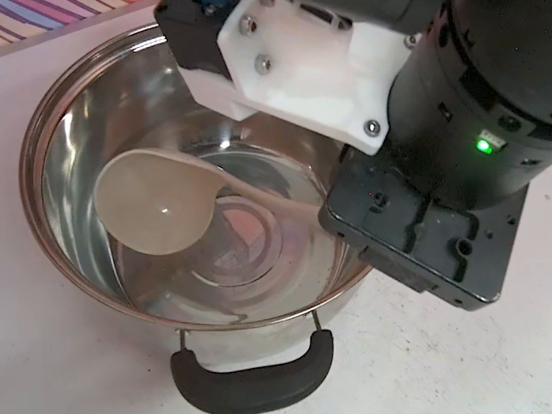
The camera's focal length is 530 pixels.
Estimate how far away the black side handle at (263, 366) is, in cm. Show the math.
Actual size ~ 8.2 cm
Edges: (174, 380), (333, 356)
Size in pixels = sqrt((333 - 174)**2 + (380 - 356)**2) = 161 px
Distance from the camera = focal length * actual size / size in pixels = 530 * 8.2 / 161 = 27.0 cm
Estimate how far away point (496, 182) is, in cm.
16.8
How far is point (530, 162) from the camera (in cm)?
15.8
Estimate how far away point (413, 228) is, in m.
0.180
